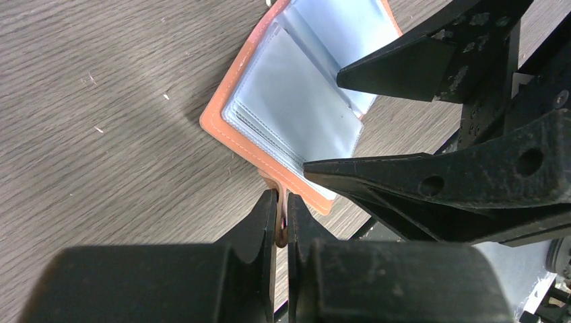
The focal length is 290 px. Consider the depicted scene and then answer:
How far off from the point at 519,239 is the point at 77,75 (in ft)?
0.605

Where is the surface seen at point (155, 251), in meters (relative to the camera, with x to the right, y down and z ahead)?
(-0.015, 0.010, 0.034)

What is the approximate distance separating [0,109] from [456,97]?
0.225 m

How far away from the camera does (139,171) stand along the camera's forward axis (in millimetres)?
149

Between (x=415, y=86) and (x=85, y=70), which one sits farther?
(x=415, y=86)

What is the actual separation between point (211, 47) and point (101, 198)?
96mm

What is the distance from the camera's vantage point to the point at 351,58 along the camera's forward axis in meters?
0.194

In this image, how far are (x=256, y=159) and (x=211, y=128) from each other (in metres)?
0.028

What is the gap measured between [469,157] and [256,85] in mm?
101

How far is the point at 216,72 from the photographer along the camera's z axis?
0.525ft

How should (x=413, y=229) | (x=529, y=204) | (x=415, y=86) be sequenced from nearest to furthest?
(x=529, y=204) → (x=413, y=229) → (x=415, y=86)

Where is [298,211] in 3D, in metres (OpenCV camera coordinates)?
(0.005, 0.019, 0.113)

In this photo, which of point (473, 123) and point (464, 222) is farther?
point (473, 123)

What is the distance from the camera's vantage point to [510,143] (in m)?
0.080

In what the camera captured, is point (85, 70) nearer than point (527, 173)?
No

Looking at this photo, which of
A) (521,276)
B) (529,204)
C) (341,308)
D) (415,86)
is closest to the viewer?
(341,308)

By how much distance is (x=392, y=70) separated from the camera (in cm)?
16.7

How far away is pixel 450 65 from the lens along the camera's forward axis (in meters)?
0.153

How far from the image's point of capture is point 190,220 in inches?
6.68

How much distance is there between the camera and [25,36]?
116 millimetres

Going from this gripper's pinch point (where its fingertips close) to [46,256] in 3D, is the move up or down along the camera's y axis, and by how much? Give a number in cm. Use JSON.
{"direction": "down", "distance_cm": 2.6}

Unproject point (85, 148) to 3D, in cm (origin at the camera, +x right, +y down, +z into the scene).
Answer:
(-9.3, -0.7, 13.5)

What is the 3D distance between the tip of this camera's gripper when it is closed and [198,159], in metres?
0.052

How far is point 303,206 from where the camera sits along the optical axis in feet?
0.389

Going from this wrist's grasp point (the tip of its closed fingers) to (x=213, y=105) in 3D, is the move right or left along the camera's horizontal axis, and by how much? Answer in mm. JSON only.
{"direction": "left", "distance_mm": 32}

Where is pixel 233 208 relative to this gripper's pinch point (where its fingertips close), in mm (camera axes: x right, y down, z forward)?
(-29, 11, 35)

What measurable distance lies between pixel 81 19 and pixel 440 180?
160mm
